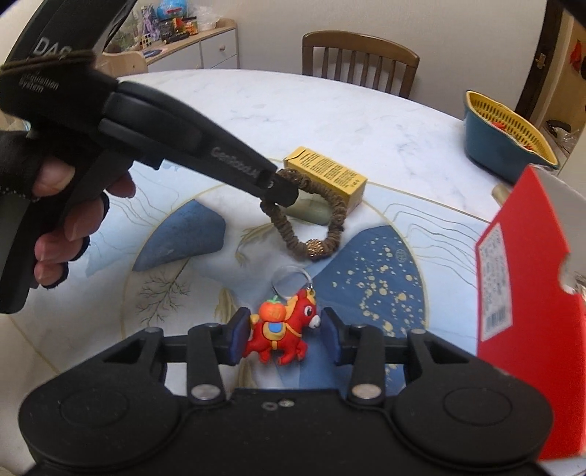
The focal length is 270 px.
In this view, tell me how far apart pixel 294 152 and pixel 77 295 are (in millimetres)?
247

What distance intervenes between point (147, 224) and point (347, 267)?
0.189 m

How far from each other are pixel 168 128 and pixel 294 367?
156 millimetres

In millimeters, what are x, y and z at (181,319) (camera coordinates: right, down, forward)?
(-79, 52, 187)

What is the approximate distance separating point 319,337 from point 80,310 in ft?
0.667

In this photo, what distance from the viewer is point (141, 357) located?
2.59 inches

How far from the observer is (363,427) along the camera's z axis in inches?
1.74

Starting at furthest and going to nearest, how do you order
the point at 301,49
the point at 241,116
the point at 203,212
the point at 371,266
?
the point at 301,49 → the point at 241,116 → the point at 203,212 → the point at 371,266

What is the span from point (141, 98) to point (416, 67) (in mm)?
1079

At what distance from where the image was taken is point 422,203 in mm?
264

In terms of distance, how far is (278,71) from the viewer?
1048 mm

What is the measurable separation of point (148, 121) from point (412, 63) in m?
1.074

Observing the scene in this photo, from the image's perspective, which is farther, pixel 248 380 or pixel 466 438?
pixel 248 380

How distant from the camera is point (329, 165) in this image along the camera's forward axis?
0.796ft

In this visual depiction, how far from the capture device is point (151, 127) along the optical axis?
7.2cm

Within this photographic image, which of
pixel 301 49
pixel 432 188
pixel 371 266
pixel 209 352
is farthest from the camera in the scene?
pixel 301 49

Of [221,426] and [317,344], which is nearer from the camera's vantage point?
[221,426]

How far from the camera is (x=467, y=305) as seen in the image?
0.195 metres

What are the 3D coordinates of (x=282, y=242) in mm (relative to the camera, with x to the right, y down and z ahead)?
(-4, -7, 230)

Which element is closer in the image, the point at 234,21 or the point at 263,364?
the point at 263,364

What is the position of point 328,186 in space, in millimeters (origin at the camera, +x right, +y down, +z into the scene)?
(35, -55, 231)

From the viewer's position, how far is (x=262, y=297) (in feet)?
0.655

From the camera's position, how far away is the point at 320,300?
0.652 feet
